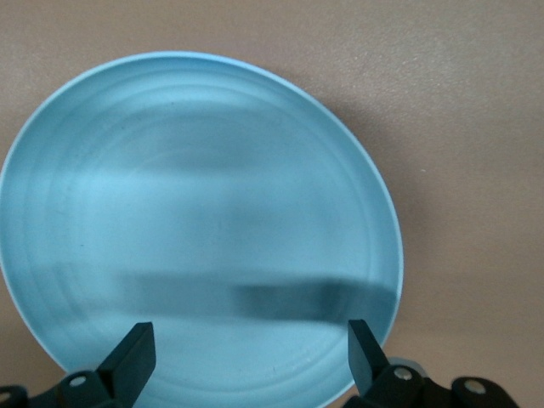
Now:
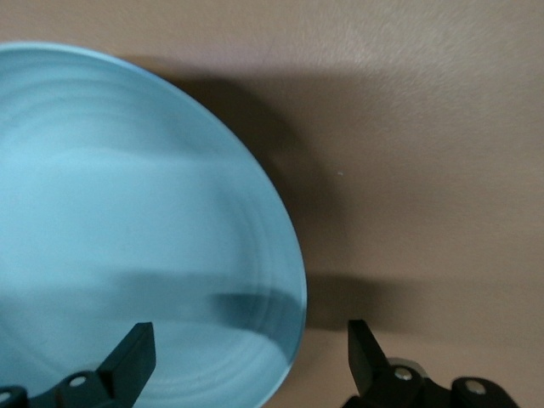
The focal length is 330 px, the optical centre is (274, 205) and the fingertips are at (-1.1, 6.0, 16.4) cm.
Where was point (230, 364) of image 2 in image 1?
[307, 354]
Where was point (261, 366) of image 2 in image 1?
[338, 357]
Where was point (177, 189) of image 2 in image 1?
[269, 194]
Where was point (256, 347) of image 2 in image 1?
[334, 336]
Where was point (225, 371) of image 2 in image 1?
[302, 361]
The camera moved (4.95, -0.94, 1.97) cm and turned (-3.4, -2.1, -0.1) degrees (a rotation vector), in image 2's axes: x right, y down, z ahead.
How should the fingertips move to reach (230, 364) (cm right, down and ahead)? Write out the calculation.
Match in image 1: (307, 354)
Lens distortion: small
Corrected for the turn = (307, 354) rotated by (3.4, 2.1, 0.1) degrees = (318, 332)
Disparity in x = 318 - 230 = 88 px
Pixels from centre = 318 - 274 = 44 px
Depth = (focal length × move right - pixels from centre × move ahead) / disparity = (330 × 4.95 - 44 × 1.97) / 88 = (1633.5 - 86.68) / 88 = 1546.82 / 88 = 17.6 cm
Right of the camera = (x - centre x) × depth / focal length = (230 - 274) × 17.6 / 330 = -2.3 cm
Down from the camera = (y - centre y) × depth / focal length = (364 - 205) × 17.6 / 330 = 8.5 cm
From the fingertips = (right, down, depth) - fingertips = (-2.3, 8.5, 17.6) - (-1.1, 6.0, 16.4) = (-1.2, 2.5, 1.2) cm
If I closed now, would that point be between the fingertips? no
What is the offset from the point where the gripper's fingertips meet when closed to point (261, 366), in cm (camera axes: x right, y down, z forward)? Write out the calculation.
Match in image 1: (338, 357)
Lens distortion: small
Corrected for the turn = (338, 357) rotated by (3.4, 2.1, 0.1) degrees = (349, 335)
Disparity in x = 349 - 261 = 88 px
Pixels from centre = 349 - 274 = 75 px
Depth = (focal length × move right - pixels from centre × move ahead) / disparity = (330 × 4.95 - 75 × 1.97) / 88 = (1633.5 - 147.75) / 88 = 1485.75 / 88 = 16.9 cm
Right of the camera = (x - centre x) × depth / focal length = (261 - 274) × 16.9 / 330 = -0.7 cm
Down from the camera = (y - centre y) × depth / focal length = (366 - 205) × 16.9 / 330 = 8.2 cm
From the fingertips = (right, down, depth) - fingertips = (-0.7, 8.2, 16.9) - (-1.1, 6.0, 16.4) = (0.4, 2.2, 0.5) cm
If I closed now, would that point be between the fingertips? no
